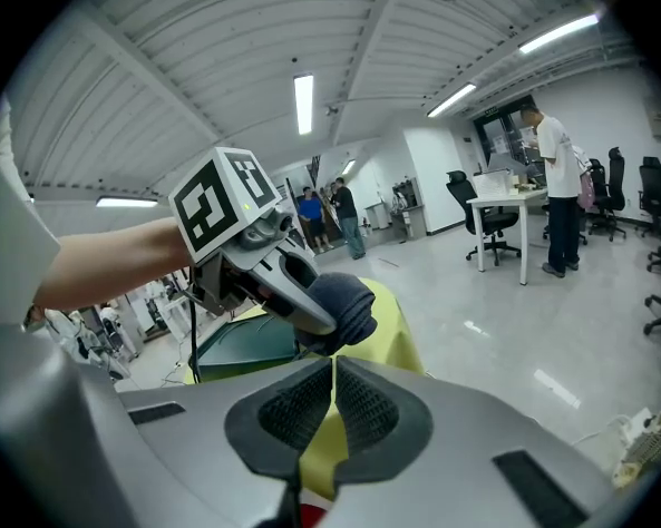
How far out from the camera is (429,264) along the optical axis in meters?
2.130

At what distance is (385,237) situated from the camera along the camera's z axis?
4.353m

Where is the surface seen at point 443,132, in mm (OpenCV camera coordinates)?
(2635, -3211, 3020)

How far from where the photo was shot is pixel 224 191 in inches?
4.16

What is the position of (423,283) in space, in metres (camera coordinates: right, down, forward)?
(1.049, 0.212, 1.759)

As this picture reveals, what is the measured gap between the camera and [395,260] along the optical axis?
110.12 inches

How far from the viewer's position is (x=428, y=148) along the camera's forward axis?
121.57 inches

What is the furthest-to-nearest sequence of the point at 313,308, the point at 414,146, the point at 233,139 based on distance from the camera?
the point at 414,146
the point at 233,139
the point at 313,308

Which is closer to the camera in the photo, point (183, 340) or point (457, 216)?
point (183, 340)

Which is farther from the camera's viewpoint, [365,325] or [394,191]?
[394,191]

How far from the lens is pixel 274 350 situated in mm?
217

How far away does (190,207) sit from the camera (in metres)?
0.109

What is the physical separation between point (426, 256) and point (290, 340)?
106.95 inches

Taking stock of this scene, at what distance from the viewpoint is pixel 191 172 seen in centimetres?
10.4

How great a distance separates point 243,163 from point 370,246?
4395 millimetres

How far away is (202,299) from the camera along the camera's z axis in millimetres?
150

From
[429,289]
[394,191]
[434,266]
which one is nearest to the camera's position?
[429,289]

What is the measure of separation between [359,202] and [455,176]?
13.617 ft

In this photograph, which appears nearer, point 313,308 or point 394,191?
point 313,308

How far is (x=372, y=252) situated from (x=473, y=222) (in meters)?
2.297

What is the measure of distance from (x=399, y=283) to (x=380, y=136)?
3.997 metres

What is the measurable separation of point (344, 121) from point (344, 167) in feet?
7.478

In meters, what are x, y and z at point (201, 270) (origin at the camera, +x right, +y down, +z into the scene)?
(-0.113, 0.004, 0.128)
